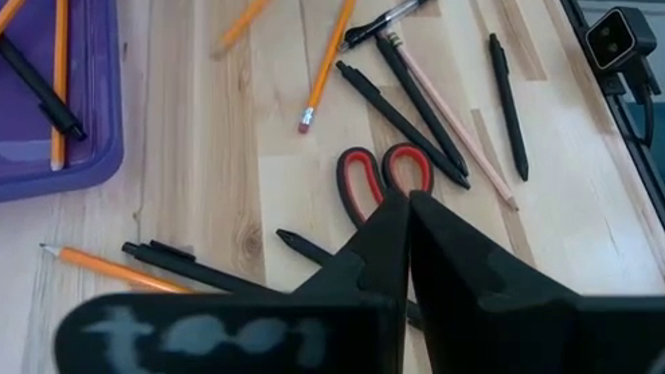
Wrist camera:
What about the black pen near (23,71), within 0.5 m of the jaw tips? yes
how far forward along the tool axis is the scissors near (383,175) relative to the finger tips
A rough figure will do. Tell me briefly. 0.20 m from the fingertips.
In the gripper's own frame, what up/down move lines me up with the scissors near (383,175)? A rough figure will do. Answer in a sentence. It's 0.08 m down.
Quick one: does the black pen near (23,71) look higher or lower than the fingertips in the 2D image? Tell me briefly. The black pen near (23,71) is higher in the 2D image.
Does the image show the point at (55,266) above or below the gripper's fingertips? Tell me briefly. In the image, the point at (55,266) is below the gripper's fingertips.
